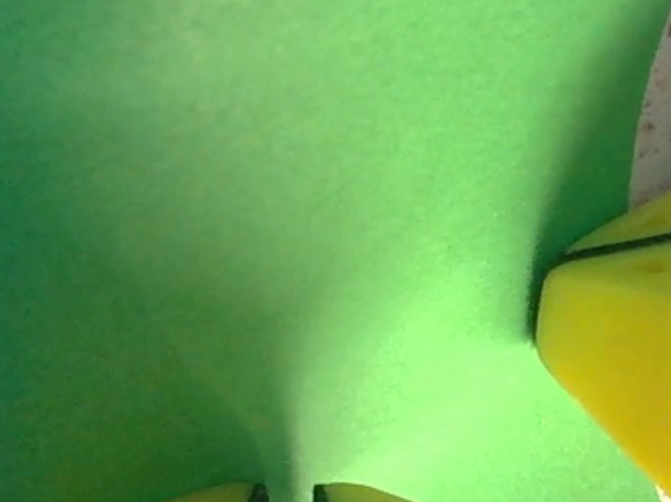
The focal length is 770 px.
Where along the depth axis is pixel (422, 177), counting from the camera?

3.6 inches

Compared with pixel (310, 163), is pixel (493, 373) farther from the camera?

Yes

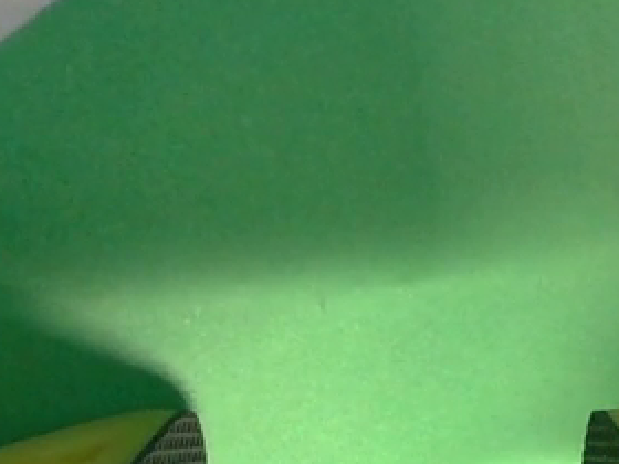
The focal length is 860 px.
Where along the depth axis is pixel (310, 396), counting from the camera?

3.9 inches

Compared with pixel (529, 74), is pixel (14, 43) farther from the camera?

No

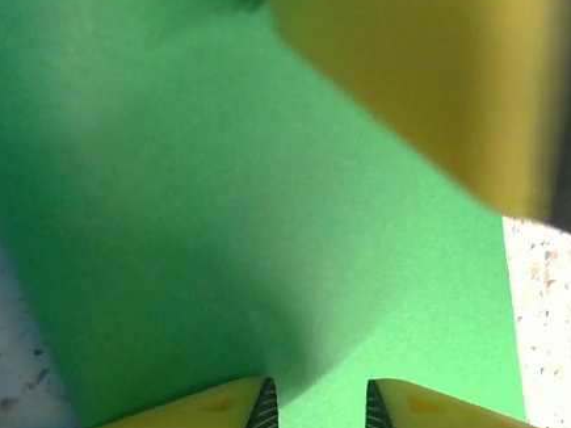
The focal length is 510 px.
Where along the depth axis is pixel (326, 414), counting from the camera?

4.0 inches

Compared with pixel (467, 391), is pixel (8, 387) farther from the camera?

No

